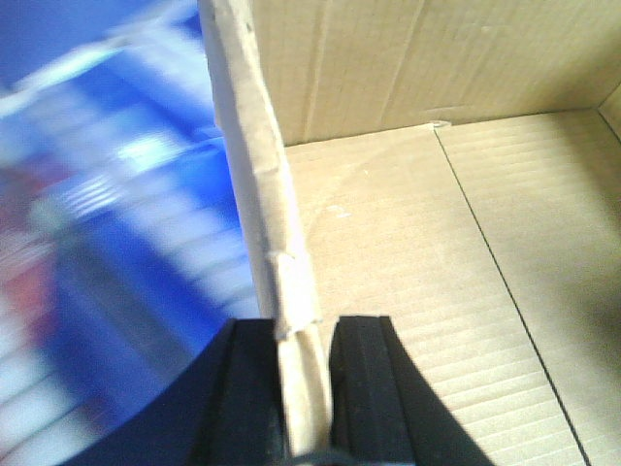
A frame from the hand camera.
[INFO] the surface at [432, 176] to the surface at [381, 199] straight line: 4 centimetres.
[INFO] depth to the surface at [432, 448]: 7 centimetres.
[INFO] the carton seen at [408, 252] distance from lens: 32 centimetres.
